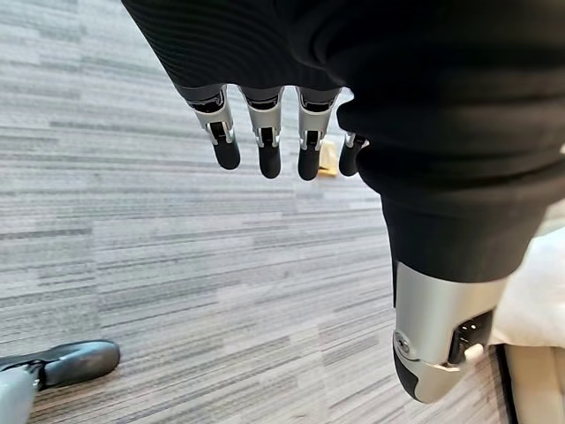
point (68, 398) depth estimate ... 0.451 meters.
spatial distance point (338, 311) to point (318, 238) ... 0.209 meters.
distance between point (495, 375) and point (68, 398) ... 1.371 meters.
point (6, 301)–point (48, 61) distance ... 0.443 meters.
